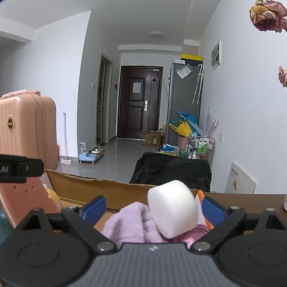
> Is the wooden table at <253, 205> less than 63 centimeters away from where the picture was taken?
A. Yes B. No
A
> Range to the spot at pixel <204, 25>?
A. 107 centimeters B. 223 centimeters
B
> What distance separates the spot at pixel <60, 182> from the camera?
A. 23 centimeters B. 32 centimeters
B
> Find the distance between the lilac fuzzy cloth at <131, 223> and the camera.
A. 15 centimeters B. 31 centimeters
A
